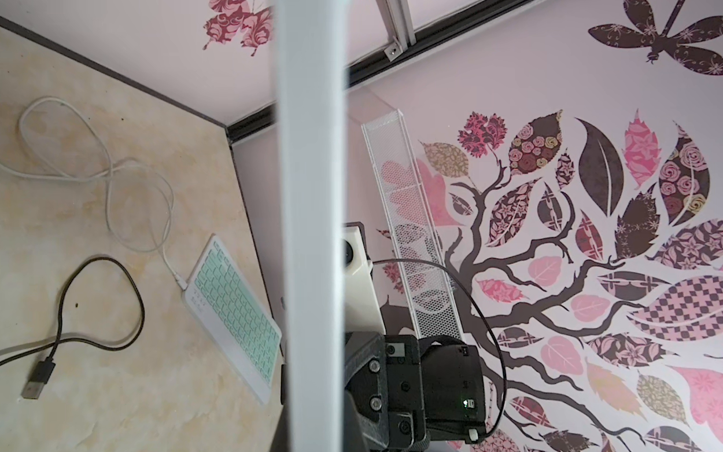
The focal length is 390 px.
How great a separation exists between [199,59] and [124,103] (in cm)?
14.9

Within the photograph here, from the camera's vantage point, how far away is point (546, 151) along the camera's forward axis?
29.98 inches

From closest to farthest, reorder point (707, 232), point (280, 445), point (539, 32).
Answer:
point (280, 445) → point (707, 232) → point (539, 32)

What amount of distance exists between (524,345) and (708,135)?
17.29 inches

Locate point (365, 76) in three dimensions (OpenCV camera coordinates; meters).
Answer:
(0.004, -0.307, 0.837)

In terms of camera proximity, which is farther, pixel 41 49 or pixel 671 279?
pixel 671 279

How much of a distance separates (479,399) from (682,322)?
560 mm

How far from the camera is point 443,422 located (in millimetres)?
340

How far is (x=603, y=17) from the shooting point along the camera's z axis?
0.74m

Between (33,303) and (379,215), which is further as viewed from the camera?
(379,215)

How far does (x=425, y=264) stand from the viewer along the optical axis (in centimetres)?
78.8

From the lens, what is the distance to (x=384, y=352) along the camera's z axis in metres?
0.28

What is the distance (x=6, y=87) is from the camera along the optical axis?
1.178 feet

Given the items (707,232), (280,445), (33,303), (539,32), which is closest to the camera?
(280,445)

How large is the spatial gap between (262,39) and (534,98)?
0.51 metres

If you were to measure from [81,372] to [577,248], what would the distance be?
0.77 m

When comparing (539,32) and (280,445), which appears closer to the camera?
(280,445)

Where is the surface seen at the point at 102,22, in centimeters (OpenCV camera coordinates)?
(-35.1, -25.8, 46.7)

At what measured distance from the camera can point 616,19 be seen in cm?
73.8

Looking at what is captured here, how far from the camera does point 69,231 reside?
1.280 ft

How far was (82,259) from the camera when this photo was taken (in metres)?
0.40

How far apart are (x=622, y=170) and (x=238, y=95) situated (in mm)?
720

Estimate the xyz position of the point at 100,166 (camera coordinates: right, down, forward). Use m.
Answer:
(-0.335, -0.071, 0.455)
